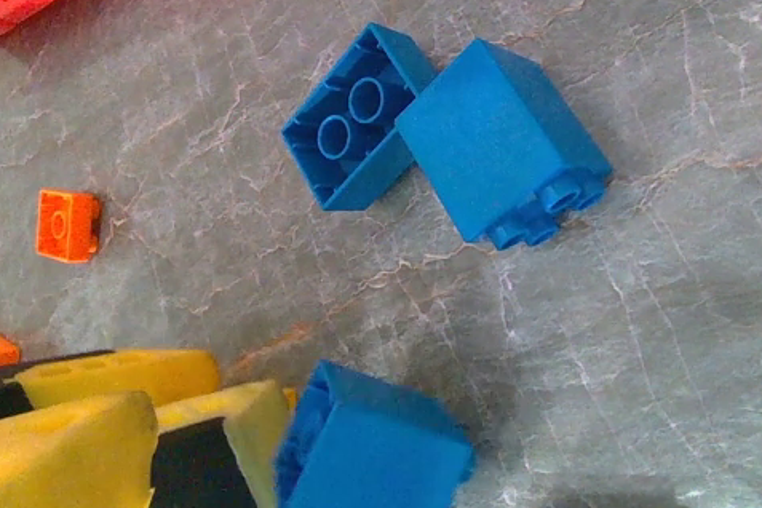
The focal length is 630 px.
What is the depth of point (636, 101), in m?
0.159
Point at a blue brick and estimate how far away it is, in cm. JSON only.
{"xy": [373, 460], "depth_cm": 15.5}
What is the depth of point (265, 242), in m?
0.233
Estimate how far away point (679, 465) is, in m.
0.151
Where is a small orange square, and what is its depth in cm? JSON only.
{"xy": [67, 213], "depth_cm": 29.2}
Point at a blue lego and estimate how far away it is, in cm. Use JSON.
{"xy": [507, 157], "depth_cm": 14.3}
